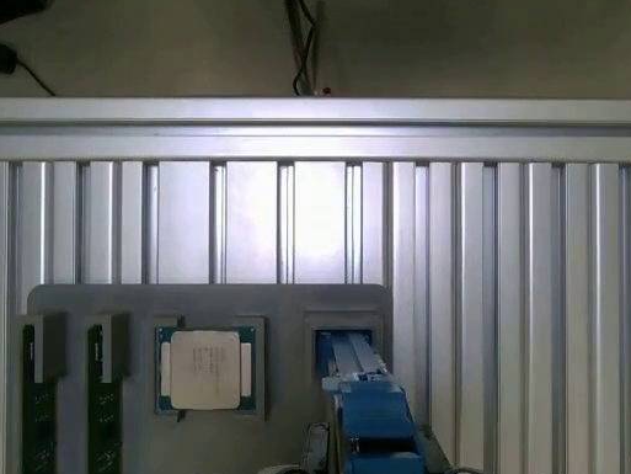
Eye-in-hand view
How far is pixel (x=1, y=318) from where the picture was taken?
0.282 metres

Which is further into the scene, the disk at (x=374, y=422) or pixel (x=134, y=88)?
Pixel (x=134, y=88)

how far between pixel (x=219, y=424) and the disk at (x=374, y=422)
0.184 metres

If I'm looking through this camera, how far away is pixel (x=337, y=30)?
1.123 metres

Range to pixel (x=97, y=35)?
1.138 metres

Camera-to-pixel (x=588, y=110) range?
0.279 metres

Based on this photo, what's the distance between pixel (x=134, y=88) and pixel (x=337, y=30)?
0.485 metres

